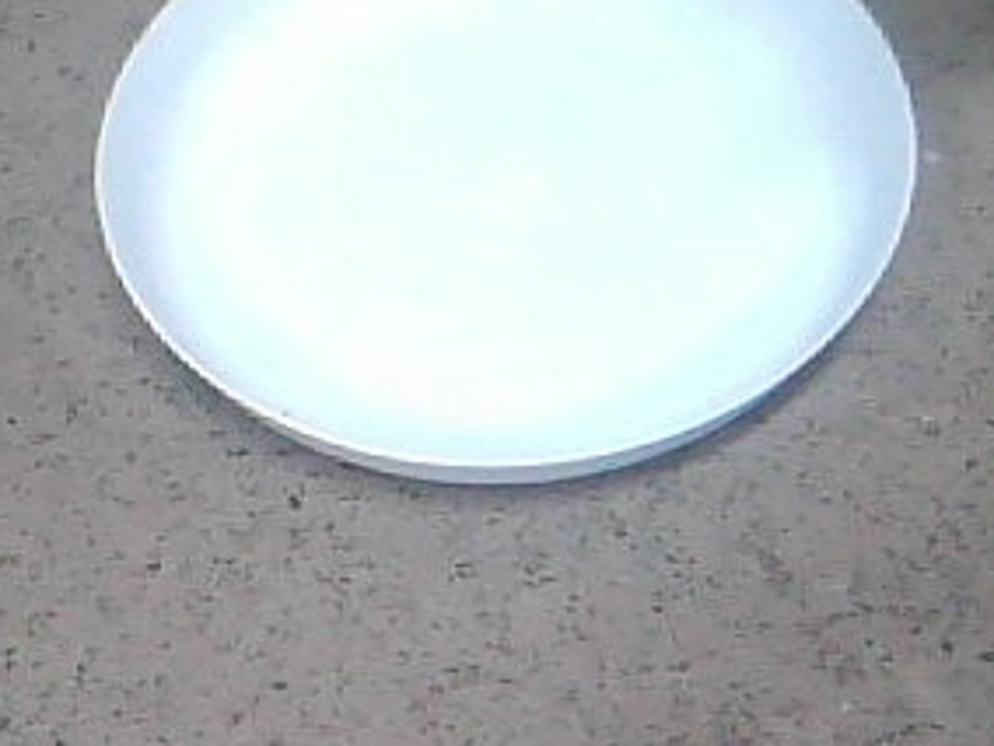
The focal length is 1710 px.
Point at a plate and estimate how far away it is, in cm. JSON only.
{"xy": [505, 162], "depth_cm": 40.5}
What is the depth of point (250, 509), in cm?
36.5
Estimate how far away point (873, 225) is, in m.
0.375
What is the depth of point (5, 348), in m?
0.393
